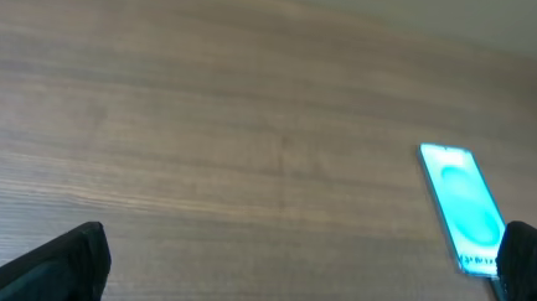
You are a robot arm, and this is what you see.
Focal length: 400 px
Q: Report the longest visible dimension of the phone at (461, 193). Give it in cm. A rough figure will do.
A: Around 15 centimetres, longest side.
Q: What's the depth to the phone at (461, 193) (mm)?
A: Roughly 414 millimetres.
